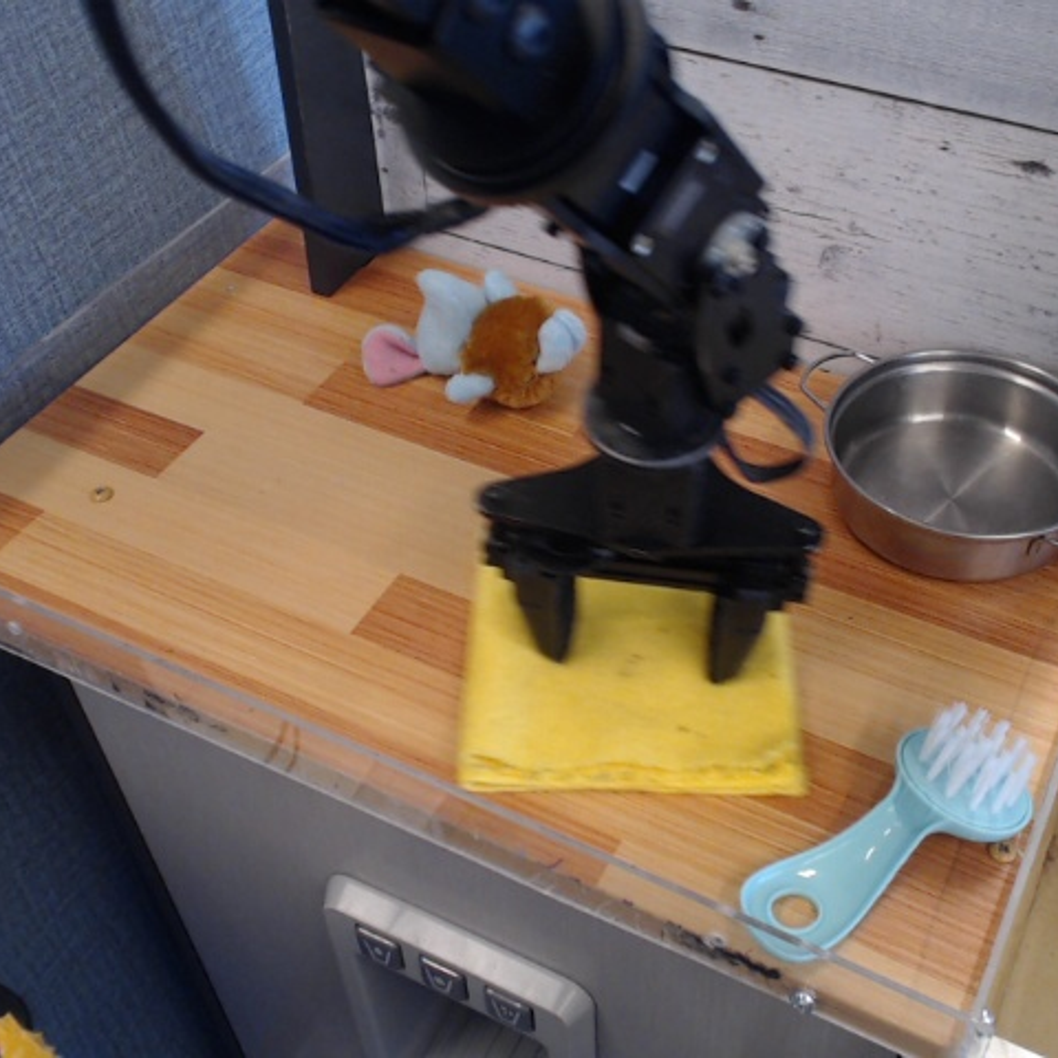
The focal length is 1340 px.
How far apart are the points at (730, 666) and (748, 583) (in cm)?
4.0
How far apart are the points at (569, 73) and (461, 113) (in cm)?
2.1
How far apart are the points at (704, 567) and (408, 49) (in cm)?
22.8
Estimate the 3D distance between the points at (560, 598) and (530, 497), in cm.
3.4
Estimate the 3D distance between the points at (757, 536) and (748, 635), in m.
0.04
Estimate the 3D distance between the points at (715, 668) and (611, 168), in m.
0.21
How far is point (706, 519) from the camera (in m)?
0.40
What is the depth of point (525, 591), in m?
0.41
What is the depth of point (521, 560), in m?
0.40
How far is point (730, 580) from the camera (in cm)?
40.6
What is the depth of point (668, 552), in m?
0.39
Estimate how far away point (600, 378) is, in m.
0.35
